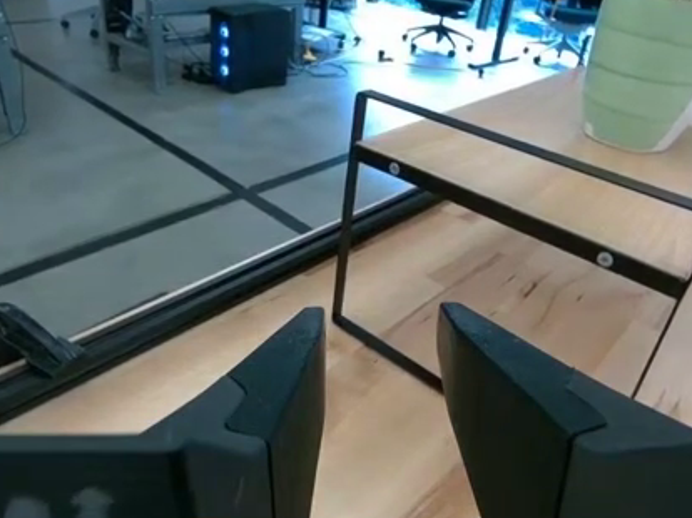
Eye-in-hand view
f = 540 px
> How far would my fingertips travel in a straight line to get to the green mug near (676, 34)?
(A) 6.4in
(B) 3.1in
(C) 13.0in
(D) 1.5in
C
